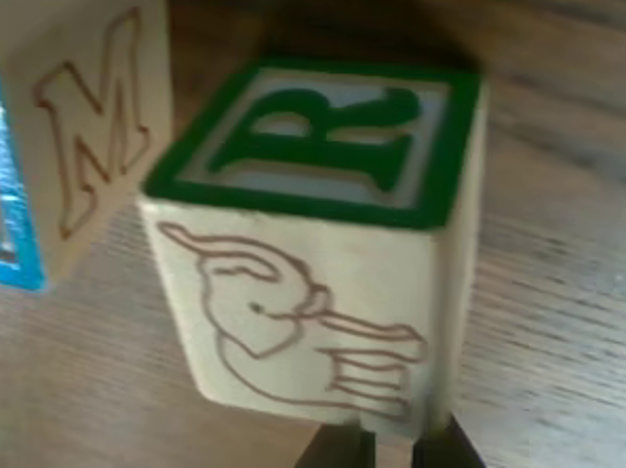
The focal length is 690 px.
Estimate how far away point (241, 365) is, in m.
0.08
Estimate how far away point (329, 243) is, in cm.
6.3
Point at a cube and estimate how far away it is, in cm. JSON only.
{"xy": [313, 190], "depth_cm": 6.5}
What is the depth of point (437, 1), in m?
0.08
